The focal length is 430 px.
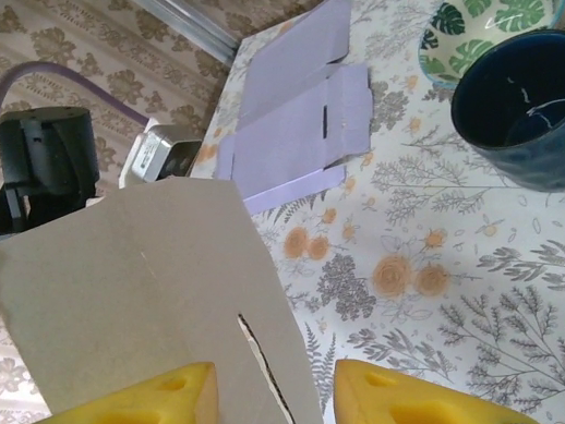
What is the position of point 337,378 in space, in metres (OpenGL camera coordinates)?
(0.011, -0.034, -0.086)

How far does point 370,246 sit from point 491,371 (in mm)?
162

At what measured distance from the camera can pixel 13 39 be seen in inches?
27.03

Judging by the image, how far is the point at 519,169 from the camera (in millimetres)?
299

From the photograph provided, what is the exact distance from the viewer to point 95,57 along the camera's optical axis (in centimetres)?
76.7

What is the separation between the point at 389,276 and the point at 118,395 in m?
0.363

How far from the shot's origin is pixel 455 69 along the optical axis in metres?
0.414

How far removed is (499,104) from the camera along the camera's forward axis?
0.337 meters

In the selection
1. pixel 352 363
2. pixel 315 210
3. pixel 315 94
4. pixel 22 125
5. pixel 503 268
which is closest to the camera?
pixel 352 363

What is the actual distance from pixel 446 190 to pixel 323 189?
160 mm

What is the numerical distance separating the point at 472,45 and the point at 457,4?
0.040 m

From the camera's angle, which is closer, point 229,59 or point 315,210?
point 315,210

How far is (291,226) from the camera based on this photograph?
0.543 metres

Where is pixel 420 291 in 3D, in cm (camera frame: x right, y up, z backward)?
(12.3, -7.1, -38.1)

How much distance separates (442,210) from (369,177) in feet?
0.337

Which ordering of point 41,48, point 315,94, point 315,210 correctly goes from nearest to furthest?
point 315,210 → point 315,94 → point 41,48

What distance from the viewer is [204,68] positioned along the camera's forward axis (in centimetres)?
90.4

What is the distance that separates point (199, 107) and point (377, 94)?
493 millimetres

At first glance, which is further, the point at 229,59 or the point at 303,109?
the point at 229,59

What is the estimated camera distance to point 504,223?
1.142 ft

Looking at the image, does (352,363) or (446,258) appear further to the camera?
(446,258)

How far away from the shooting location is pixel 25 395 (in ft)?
2.419

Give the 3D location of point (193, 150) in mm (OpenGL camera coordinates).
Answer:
(-68, 46, -324)
